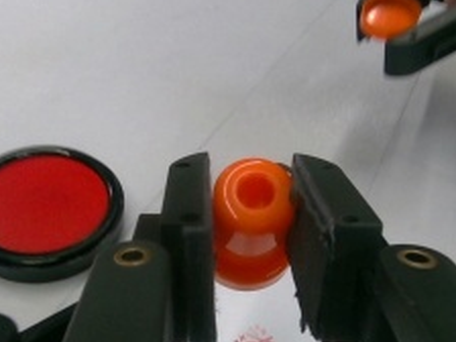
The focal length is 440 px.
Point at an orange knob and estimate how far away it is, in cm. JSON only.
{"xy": [253, 208], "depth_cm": 9.0}
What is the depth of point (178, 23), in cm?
32.2
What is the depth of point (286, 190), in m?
0.09
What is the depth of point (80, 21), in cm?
30.4
